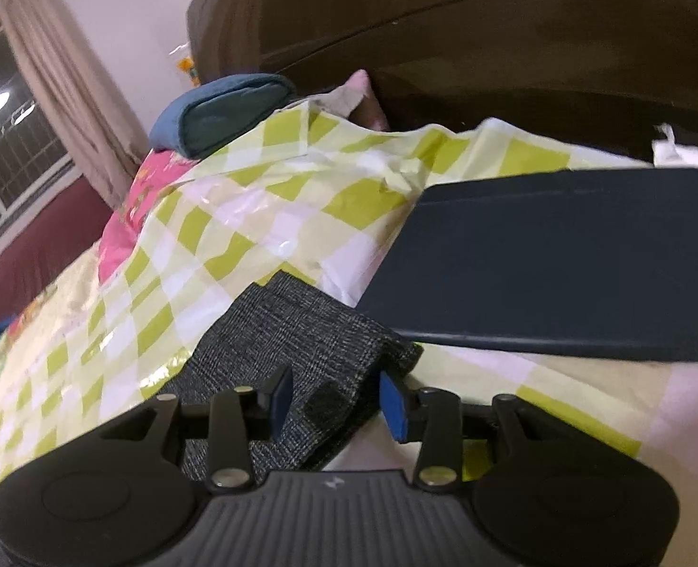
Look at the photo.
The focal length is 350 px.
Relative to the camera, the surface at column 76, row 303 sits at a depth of 0.527 meters.
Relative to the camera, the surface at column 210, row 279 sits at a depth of 0.318 meters.
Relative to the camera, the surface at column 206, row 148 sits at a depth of 0.462 meters.
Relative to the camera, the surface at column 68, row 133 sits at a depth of 1.363 meters.
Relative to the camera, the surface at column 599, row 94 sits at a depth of 0.219 meters.
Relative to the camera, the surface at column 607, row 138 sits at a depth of 0.238 meters.
